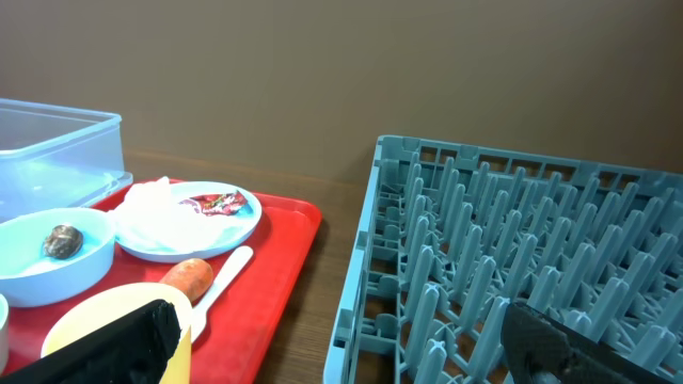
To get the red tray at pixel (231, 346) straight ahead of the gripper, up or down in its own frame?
Down.
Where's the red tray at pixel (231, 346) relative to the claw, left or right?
Left.
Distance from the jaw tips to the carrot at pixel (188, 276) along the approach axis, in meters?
0.185m.
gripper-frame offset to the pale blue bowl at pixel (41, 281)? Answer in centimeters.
Left 25.7cm, then down 12.2cm, then forward 16.2cm.
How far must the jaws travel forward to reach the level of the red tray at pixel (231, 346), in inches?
5.6in.
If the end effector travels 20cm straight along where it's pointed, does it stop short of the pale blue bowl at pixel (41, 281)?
No.
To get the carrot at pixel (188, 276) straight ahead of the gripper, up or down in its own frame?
Down.
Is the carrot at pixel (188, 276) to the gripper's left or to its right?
Left.
